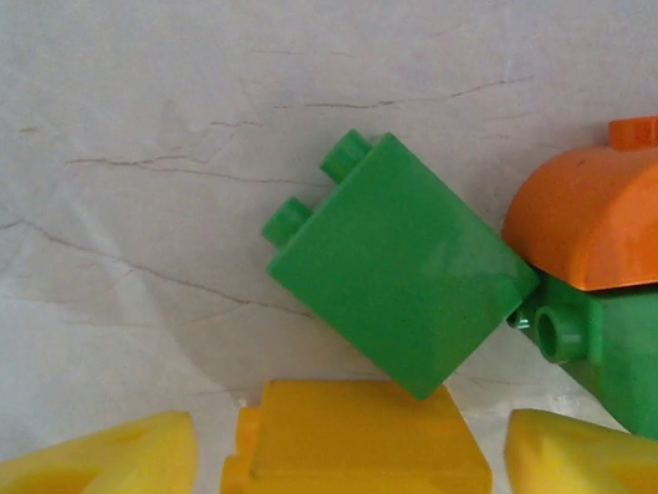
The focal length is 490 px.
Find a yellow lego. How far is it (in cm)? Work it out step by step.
Pixel: (343, 464)
Edges: (224, 464), (486, 464)
Size in pixels = 486 − 224 = 262 px
Actual size ≈ 4.3 cm
Depth = focal length × actual size ÷ size in pixels = 490 × 4.3 ÷ 262 = 8.0 cm
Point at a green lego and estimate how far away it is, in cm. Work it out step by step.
Pixel: (393, 261)
Edges: (325, 199), (478, 344)
Size in pixels = √((478 − 325)² + (344 − 199)²) = 211 px
Actual size ≈ 3.7 cm
Depth = focal length × actual size ÷ size in pixels = 490 × 3.7 ÷ 211 = 8.6 cm
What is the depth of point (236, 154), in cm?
9.3
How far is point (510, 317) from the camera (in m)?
0.095
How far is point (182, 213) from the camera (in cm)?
9.5
